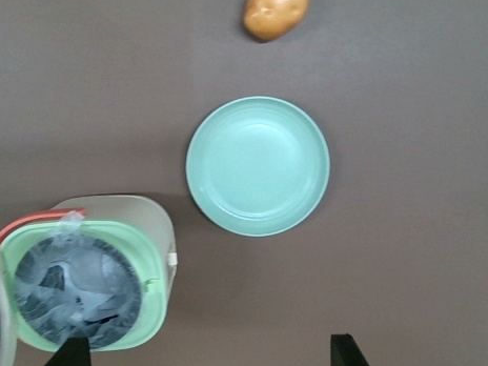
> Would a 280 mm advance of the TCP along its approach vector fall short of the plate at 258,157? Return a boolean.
true
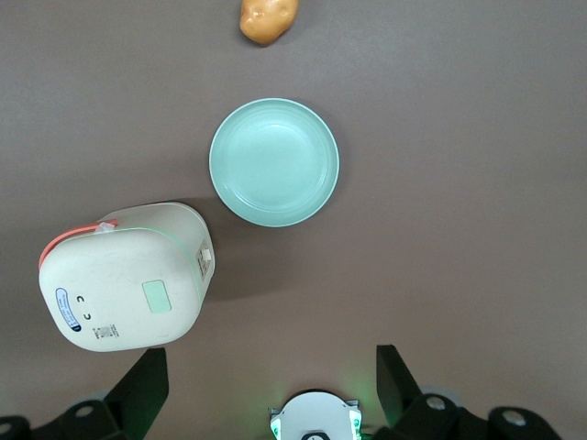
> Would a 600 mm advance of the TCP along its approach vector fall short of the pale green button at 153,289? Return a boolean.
false
